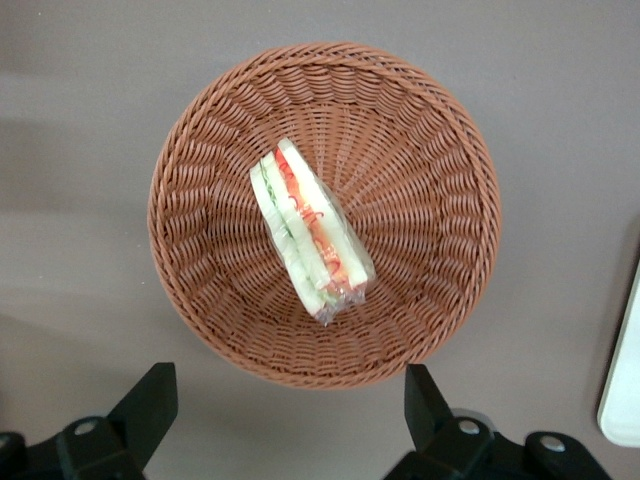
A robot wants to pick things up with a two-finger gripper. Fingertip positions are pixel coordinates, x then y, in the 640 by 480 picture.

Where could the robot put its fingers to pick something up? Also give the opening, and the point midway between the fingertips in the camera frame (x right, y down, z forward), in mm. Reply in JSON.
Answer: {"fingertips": [[272, 273], [362, 223]], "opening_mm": 75, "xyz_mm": [-4, 2, 278]}

